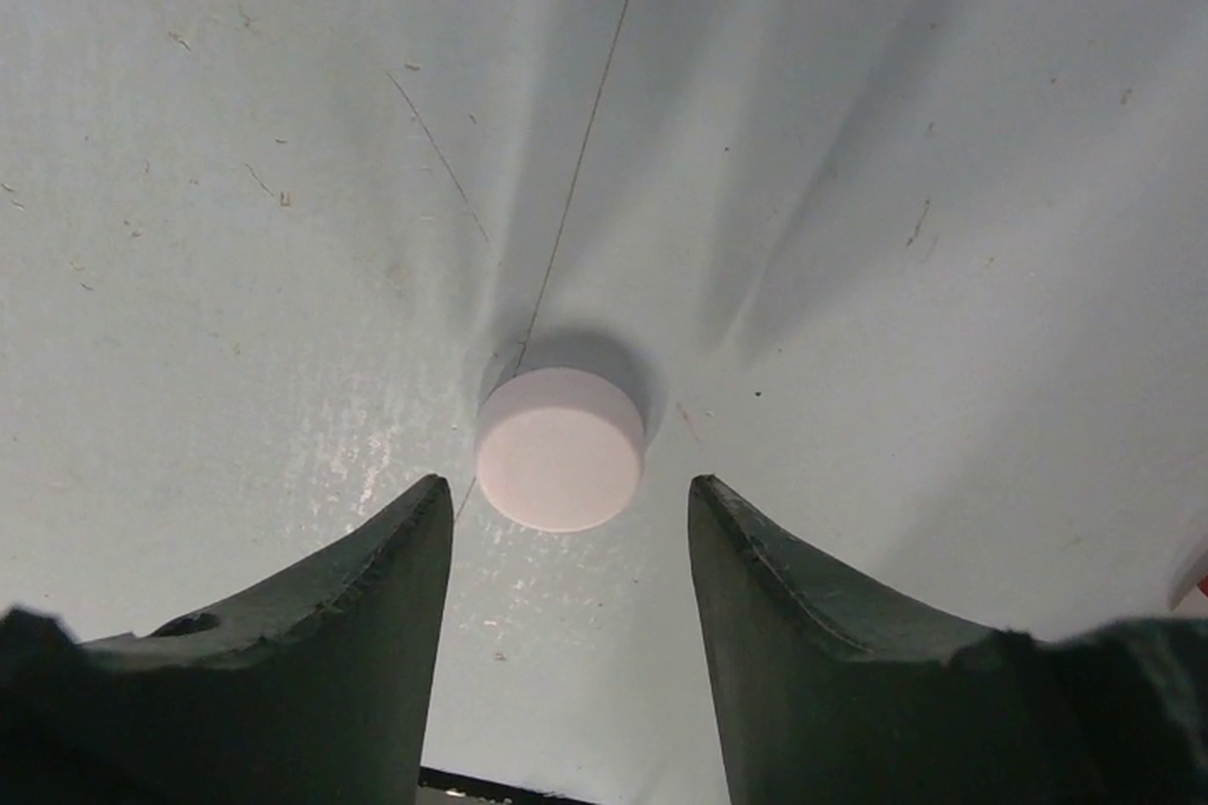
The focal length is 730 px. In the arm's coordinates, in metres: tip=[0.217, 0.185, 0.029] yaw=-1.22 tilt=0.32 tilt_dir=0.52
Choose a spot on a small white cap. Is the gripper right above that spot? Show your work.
Small white cap: pixel (562, 426)
Spot straight below the gripper: (570, 464)
Gap right in the image ≈ -0.001 m
Gap up in the image ≈ 0.010 m
Image right, in the arm's axes = (cos(yaw), sin(yaw)) = (cos(-1.22), sin(-1.22)) = (0.344, -0.939)
Image up, in the arm's axes = (-sin(yaw), cos(yaw)) = (0.939, 0.344)
Move = gap right × image right + gap up × image up = -0.001 × (0.344, -0.939) + 0.010 × (0.939, 0.344) = (0.009, 0.004) m
New position = tip + move = (0.217, 0.185) + (0.009, 0.004) = (0.226, 0.189) m
Length of the move = √(0.009² + 0.004²) = 0.010 m
Lined up (within 0.02 m)? 0.010 < 0.02, so yes
